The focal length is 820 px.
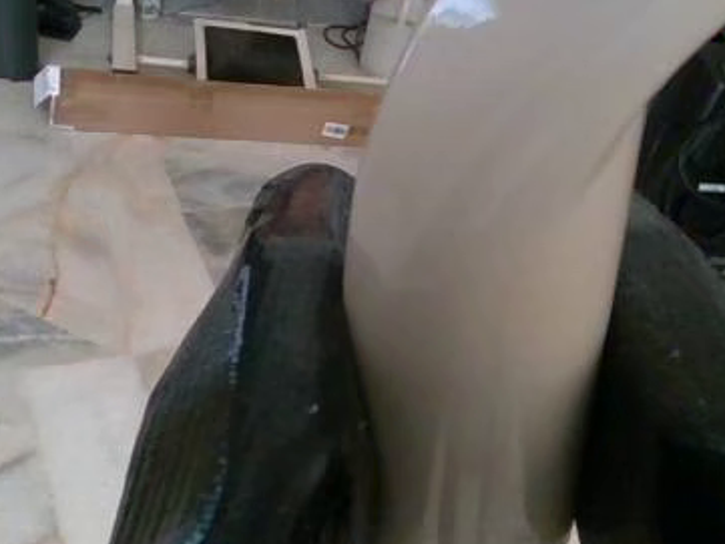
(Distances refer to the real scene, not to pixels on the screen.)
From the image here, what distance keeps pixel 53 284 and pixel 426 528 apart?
44.32 inches

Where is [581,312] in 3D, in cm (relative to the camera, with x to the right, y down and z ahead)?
(1.7, 0.3, 6.4)

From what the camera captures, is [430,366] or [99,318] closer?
[430,366]

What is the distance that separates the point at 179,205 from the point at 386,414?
129.5 cm

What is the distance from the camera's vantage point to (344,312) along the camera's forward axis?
0.066m

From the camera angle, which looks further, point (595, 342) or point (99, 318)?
point (99, 318)

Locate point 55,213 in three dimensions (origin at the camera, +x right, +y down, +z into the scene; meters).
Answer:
(-0.478, -0.091, 1.228)

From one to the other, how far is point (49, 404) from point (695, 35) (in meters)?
0.989

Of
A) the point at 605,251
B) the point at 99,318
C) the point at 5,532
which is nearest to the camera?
the point at 605,251

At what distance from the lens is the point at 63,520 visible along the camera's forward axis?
85.4cm

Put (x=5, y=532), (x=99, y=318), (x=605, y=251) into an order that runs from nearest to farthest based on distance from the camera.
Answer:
(x=605, y=251) < (x=5, y=532) < (x=99, y=318)

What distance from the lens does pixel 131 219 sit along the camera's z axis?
126.3 cm

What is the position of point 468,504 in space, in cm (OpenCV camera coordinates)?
(0.9, 2.0, 7.1)

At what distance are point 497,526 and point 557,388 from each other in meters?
0.015

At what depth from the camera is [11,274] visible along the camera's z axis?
1.106 meters

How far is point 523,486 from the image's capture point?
0.071m

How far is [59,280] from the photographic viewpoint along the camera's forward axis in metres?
1.118

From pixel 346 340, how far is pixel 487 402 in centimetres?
1.2

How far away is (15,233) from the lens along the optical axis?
1170 mm

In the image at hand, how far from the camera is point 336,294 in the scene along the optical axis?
6.7cm

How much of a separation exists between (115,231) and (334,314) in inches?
48.21

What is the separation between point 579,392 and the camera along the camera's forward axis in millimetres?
68
